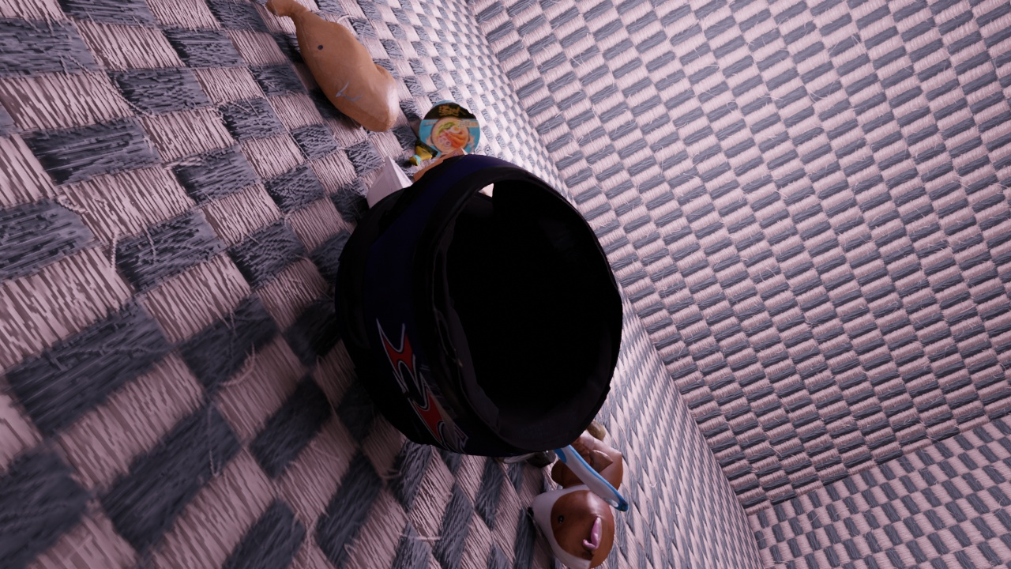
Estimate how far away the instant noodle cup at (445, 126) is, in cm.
135.9
